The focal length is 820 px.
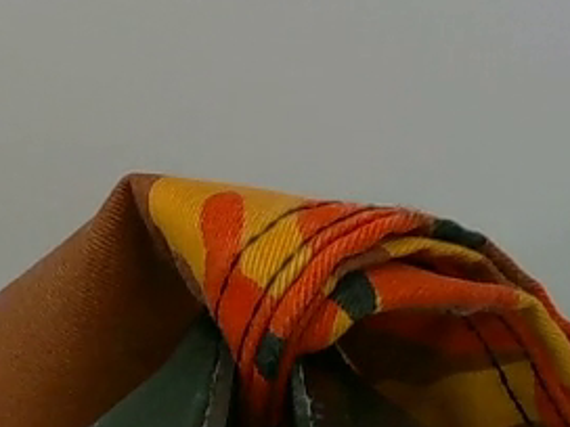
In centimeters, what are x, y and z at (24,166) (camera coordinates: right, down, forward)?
(-9.1, -1.6, 28.1)

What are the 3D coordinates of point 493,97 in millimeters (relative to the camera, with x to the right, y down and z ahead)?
(99, -55, 392)

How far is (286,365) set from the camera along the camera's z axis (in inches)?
3.95

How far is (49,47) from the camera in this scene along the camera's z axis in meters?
0.277

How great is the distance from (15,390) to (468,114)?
28.7 cm

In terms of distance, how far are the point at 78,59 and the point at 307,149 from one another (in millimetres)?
104

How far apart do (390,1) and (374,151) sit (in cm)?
6.5

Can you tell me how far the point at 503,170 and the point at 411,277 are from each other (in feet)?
1.019

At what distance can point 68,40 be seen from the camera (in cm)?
28.0

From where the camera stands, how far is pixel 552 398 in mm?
122

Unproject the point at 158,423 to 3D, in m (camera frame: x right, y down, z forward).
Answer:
(-0.014, 0.023, 0.089)

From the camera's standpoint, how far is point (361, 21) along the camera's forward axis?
13.48 inches

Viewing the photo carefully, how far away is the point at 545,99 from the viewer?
0.412 meters

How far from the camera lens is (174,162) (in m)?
0.312

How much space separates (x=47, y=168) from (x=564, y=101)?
0.265 metres

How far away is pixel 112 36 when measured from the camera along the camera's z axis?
0.944ft

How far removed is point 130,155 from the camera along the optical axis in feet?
0.989

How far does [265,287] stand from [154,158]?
211 mm
